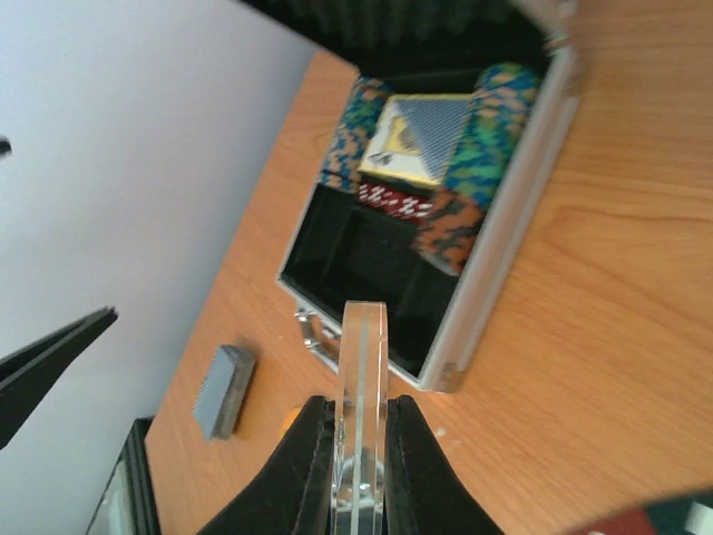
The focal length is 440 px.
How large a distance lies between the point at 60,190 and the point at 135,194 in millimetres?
84

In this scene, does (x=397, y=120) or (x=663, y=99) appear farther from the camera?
(x=397, y=120)

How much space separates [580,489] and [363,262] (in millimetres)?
215

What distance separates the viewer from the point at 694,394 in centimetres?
17.8

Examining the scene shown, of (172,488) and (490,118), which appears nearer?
(490,118)

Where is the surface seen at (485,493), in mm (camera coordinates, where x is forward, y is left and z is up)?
(234, -70, -123)

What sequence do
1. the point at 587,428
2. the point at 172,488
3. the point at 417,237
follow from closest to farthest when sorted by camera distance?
1. the point at 587,428
2. the point at 417,237
3. the point at 172,488

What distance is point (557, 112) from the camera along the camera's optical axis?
24.3cm

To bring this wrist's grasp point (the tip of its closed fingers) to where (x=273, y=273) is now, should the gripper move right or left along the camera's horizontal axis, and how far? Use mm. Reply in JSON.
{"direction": "left", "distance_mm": 92}

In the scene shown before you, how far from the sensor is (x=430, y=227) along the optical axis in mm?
257

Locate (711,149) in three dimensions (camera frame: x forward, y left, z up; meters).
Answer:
(0.197, -0.162, 0.053)

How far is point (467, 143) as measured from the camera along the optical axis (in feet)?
0.828

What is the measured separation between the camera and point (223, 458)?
458 mm

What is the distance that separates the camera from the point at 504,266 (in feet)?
0.837

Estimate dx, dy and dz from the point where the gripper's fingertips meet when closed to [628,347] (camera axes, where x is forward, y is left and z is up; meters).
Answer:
(0.105, -0.125, -0.005)

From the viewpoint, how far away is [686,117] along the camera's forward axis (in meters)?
0.208

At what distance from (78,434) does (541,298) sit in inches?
28.54

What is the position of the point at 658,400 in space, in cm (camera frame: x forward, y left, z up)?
(18.6, -13.1, -5.9)

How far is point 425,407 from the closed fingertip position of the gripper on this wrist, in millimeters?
198

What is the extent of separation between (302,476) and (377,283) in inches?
10.98

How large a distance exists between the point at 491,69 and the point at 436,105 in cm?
5.9

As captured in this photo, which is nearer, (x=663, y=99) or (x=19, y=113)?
(x=663, y=99)

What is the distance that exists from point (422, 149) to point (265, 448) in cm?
30.0

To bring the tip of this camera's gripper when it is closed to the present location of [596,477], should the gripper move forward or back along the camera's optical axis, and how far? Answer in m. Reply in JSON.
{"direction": "forward", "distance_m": 0.101}

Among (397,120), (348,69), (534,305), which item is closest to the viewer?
(534,305)

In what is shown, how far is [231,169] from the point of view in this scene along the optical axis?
0.631m

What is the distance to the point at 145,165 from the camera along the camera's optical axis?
573 mm
